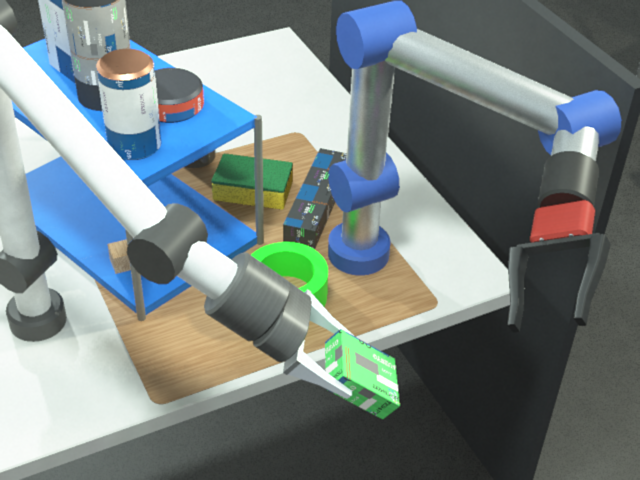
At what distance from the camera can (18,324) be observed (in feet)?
4.146

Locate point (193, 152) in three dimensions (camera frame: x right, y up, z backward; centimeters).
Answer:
(-15.7, 10.9, -123.3)

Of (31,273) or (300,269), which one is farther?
(300,269)

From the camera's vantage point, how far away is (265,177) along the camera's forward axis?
58.66 inches

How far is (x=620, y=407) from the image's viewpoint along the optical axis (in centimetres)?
199.8

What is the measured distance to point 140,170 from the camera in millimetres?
1202

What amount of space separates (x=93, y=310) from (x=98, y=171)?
40.2cm

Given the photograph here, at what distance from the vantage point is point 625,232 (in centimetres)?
240.2

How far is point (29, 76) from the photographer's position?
0.986 meters

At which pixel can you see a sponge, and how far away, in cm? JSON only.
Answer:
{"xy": [241, 181], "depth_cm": 148.1}

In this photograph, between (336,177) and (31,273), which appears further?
(336,177)

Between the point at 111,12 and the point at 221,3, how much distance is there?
80.37 inches

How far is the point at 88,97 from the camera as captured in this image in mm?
1282

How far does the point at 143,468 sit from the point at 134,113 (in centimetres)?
90.7

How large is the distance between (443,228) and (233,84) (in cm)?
50.4

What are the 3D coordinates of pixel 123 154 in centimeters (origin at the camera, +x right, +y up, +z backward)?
(-23.9, 10.4, -120.7)

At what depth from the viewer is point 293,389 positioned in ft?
6.595

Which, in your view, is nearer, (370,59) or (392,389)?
(392,389)
